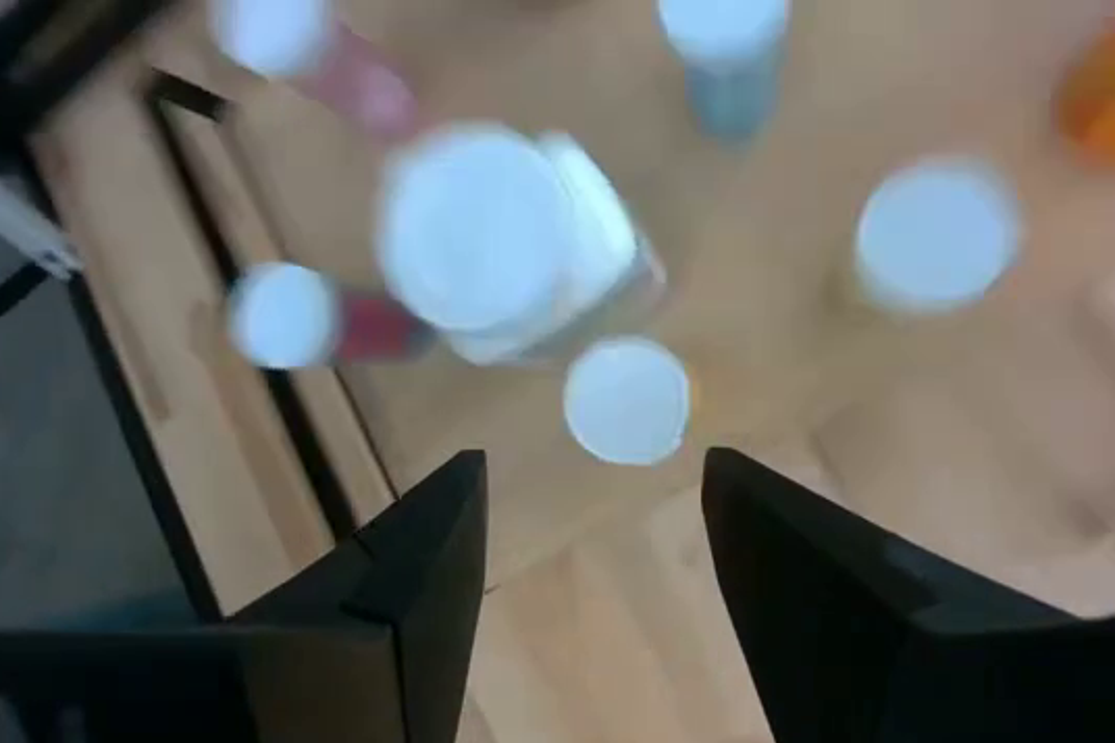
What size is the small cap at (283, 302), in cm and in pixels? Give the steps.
Physical size ~ 2.5 cm
Opposite edges: (283, 263), (283, 367)
Size in the image = 367 - 263 = 104 px
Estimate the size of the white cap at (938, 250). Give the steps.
Physical size ~ 2.7 cm
Opposite edges: (938, 159), (938, 311)
Size in the image = 311 - 159 = 152 px
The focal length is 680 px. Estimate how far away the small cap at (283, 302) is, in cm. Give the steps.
Distance = focal length * physical size / size in the image = 680 * 2.5 / 104 = 16.3 cm
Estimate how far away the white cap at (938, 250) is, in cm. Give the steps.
Distance = focal length * physical size / size in the image = 680 * 2.7 / 152 = 12.1 cm
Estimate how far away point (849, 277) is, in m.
0.181
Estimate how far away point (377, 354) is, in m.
0.200
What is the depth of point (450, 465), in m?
0.098
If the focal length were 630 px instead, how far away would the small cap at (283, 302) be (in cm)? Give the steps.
Distance = focal length * physical size / size in the image = 630 * 2.5 / 104 = 15.1 cm
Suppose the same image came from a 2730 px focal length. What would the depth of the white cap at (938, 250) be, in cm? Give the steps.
Distance = focal length * physical size / size in the image = 2730 * 2.7 / 152 = 48.5 cm
